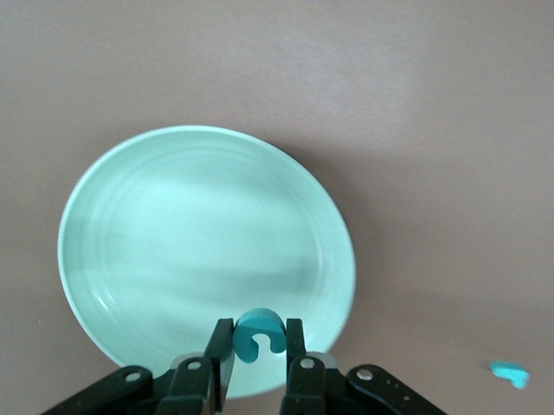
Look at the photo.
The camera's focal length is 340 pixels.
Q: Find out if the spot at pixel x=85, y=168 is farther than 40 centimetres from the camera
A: Nope.
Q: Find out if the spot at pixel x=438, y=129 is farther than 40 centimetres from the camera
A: Nope.
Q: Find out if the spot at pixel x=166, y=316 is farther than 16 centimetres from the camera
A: Yep.
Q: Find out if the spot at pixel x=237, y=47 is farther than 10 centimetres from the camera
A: Yep.
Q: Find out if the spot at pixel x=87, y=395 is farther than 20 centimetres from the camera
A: Nope.
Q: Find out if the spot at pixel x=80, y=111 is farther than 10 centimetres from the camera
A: Yep.
